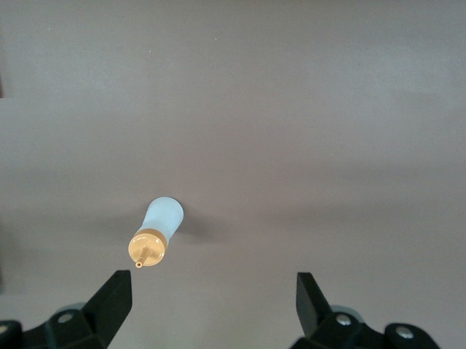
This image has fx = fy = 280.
<question>The bottle at [156, 230]: still ahead of the fingertips after they advance 50 centimeters in the direction they face? Answer yes or no.</question>
<answer>no</answer>
<question>Is the bottle at [156, 230] right of the gripper or left of it?</question>
<answer>Left, no doubt.</answer>
